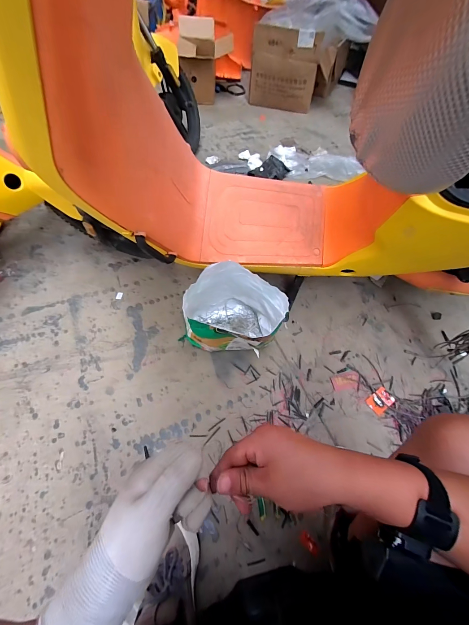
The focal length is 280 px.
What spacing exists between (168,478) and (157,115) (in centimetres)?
61.4

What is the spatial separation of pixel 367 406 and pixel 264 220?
611 millimetres

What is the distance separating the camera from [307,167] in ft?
4.38

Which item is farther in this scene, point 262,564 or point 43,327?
point 43,327

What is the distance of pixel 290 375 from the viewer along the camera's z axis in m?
0.84

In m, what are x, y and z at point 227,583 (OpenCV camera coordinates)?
(-0.016, 0.601, 0.610)

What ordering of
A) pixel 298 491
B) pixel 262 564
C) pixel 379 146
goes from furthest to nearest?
pixel 262 564
pixel 379 146
pixel 298 491

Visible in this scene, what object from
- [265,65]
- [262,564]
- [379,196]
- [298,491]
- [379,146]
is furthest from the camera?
[265,65]

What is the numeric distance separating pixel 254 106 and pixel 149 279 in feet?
4.49

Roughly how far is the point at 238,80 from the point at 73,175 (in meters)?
1.92

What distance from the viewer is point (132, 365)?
83.1cm

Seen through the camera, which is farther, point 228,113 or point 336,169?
point 228,113

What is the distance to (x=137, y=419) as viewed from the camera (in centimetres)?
75.9

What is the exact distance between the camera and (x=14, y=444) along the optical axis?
71.7 cm

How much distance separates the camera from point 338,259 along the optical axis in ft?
2.38

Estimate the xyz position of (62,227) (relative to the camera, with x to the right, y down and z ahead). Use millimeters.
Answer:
(-677, -334, 1086)

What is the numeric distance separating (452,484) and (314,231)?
0.63 meters

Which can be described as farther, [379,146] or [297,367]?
[297,367]

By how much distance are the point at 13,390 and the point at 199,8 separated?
89.17 inches

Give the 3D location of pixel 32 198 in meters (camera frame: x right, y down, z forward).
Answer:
(-0.590, -0.333, 0.805)

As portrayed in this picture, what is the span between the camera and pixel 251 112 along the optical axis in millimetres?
1614

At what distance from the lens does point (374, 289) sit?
3.323 ft

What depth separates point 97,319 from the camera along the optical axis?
2.957 ft
